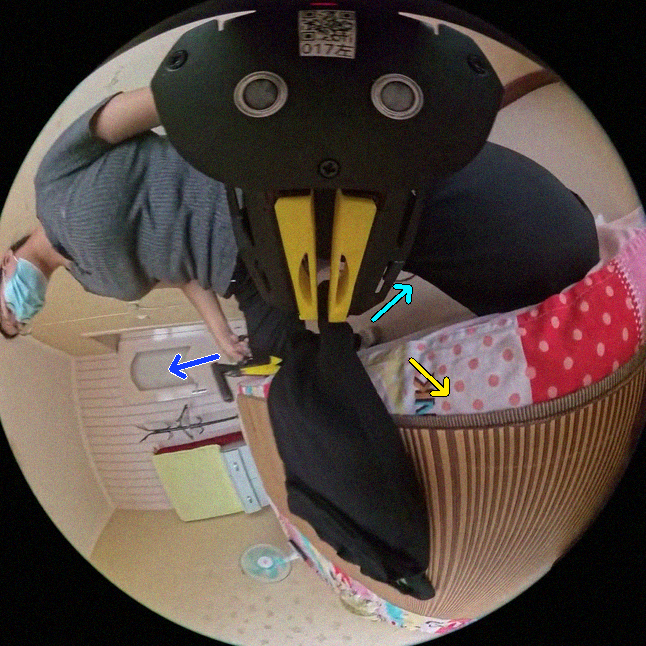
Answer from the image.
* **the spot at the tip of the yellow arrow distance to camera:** 0.17 metres.
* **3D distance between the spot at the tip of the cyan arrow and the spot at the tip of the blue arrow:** 3.19 metres.
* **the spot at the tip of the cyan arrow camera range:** 0.91 metres.
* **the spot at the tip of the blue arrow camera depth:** 2.31 metres.
